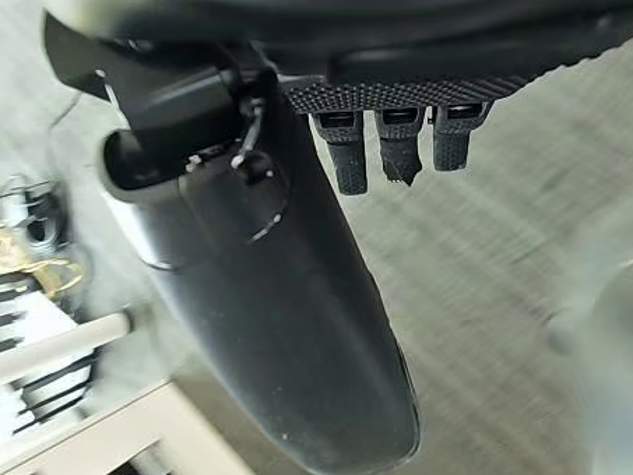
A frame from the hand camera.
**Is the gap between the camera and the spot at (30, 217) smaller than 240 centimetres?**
Yes.

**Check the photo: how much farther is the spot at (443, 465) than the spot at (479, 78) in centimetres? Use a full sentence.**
The depth gap between the spot at (479, 78) and the farther spot at (443, 465) is 60.6 centimetres.

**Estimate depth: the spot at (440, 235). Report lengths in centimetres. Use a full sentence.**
Relative to the camera, the spot at (440, 235) sits at a depth of 61.2 centimetres.

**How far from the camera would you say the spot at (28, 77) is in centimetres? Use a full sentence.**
The range from the camera to the spot at (28, 77) is 111.8 centimetres.

